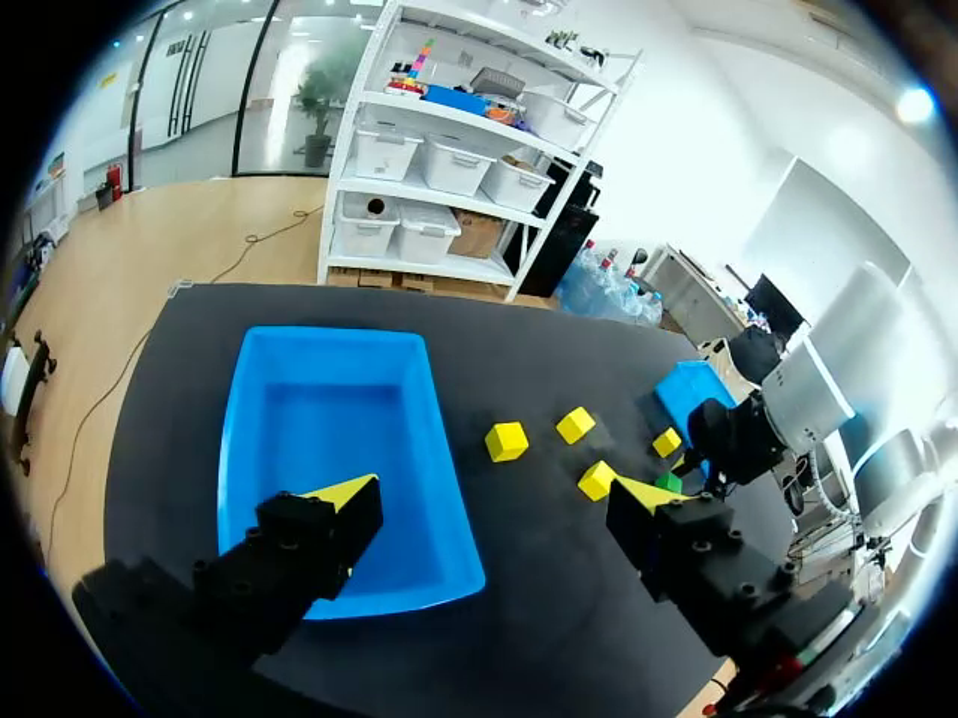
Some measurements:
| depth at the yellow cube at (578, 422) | 0.362 meters |
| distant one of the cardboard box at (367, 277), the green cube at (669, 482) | The cardboard box |
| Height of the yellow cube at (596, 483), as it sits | 0.032 meters |
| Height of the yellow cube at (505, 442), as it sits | 0.029 meters |
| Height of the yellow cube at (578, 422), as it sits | 0.031 meters |
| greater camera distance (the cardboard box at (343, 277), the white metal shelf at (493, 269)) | The white metal shelf |
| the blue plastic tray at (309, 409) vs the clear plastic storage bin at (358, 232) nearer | The blue plastic tray |
